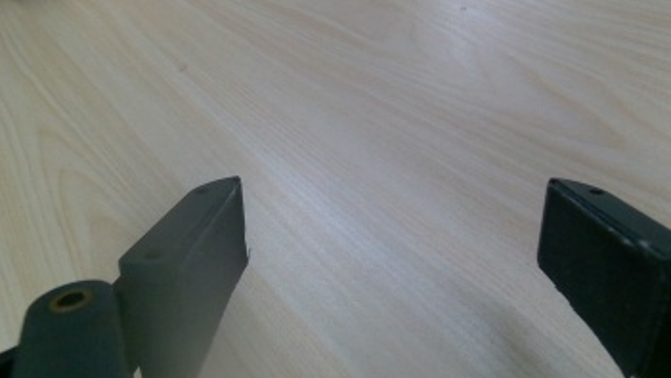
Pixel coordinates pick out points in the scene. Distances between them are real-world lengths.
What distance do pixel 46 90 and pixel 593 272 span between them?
29.5 cm

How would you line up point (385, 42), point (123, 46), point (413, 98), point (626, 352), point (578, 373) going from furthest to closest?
point (123, 46) > point (385, 42) > point (413, 98) > point (578, 373) > point (626, 352)

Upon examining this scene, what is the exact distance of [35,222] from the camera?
19.4 cm

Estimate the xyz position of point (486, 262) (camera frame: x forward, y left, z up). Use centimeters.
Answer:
(14.1, -5.2, -2.5)

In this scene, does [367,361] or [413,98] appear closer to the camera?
[367,361]

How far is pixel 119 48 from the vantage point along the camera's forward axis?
0.875 feet

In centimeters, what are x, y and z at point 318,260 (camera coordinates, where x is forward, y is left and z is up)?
(15.4, 0.6, -2.6)

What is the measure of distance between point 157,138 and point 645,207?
0.694 feet

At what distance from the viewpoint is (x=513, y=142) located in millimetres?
166

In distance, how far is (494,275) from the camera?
0.452 ft

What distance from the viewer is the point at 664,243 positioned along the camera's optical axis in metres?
0.066

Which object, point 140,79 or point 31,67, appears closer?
point 140,79

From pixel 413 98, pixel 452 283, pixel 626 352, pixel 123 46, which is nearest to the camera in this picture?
pixel 626 352

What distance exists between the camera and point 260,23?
0.251 m

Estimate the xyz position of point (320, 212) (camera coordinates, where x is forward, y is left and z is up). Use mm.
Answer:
(165, 6, -9)

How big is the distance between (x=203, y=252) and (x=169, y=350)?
17 mm

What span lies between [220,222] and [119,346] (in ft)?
0.110

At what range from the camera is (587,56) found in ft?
0.605

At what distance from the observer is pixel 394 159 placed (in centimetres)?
17.3

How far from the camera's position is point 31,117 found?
0.797 feet

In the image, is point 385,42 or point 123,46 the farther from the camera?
point 123,46

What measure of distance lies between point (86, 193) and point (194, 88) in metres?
0.075

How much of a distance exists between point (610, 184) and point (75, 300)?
6.45 inches
